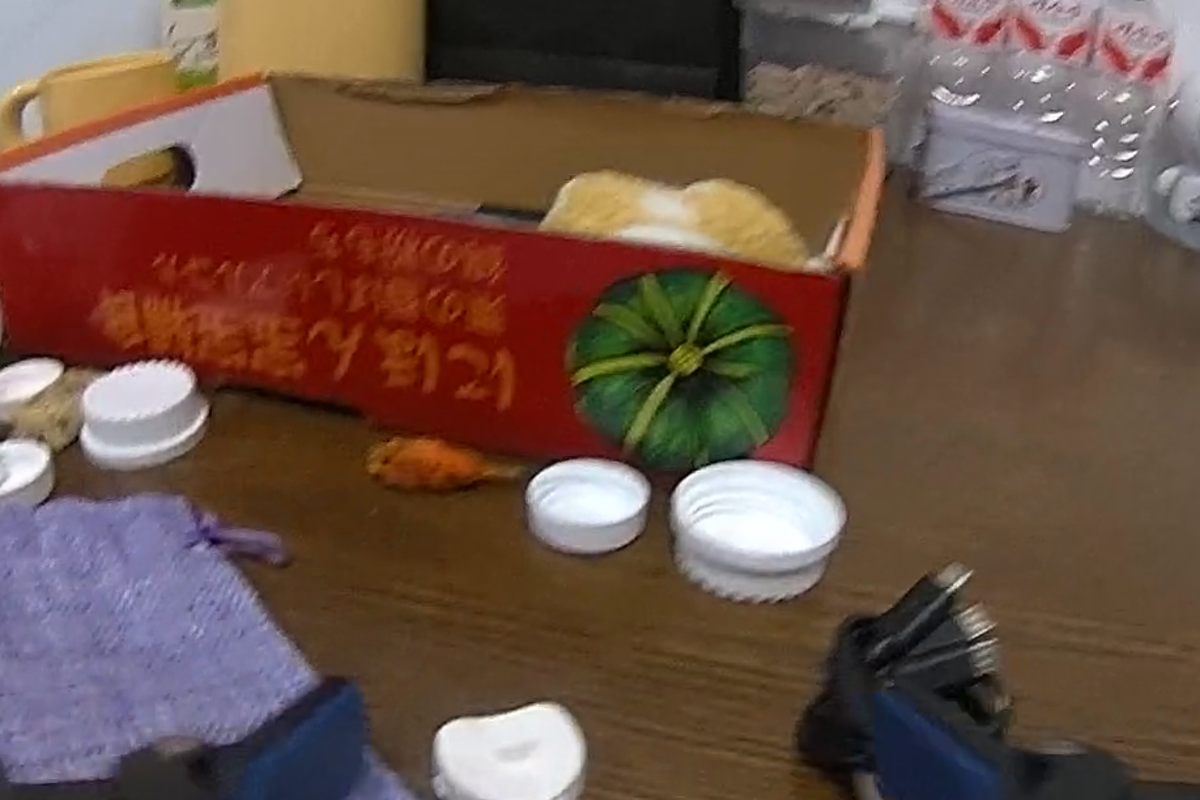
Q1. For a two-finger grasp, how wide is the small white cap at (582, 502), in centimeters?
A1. 3cm.

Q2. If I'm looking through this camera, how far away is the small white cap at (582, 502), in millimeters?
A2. 246mm.

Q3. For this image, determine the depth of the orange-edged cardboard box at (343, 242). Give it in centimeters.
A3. 26cm.

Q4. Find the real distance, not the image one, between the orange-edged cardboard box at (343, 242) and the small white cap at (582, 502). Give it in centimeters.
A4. 10cm.

